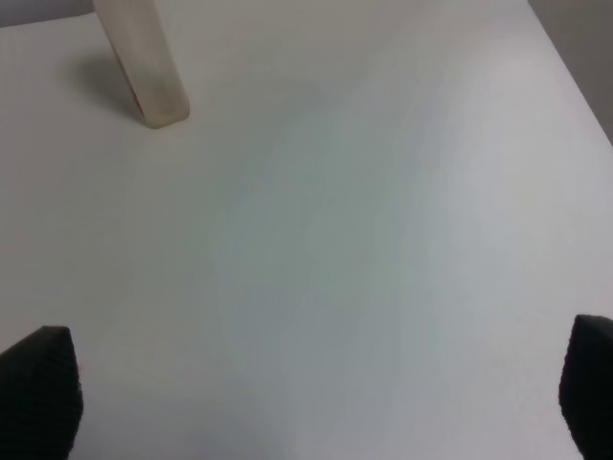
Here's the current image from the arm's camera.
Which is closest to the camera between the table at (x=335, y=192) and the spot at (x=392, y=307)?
spot at (x=392, y=307)

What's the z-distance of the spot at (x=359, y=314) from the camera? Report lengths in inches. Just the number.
14.8

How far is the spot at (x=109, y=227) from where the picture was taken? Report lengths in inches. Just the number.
17.1

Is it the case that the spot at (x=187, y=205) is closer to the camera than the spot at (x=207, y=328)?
no

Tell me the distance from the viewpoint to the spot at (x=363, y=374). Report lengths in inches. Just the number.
13.8

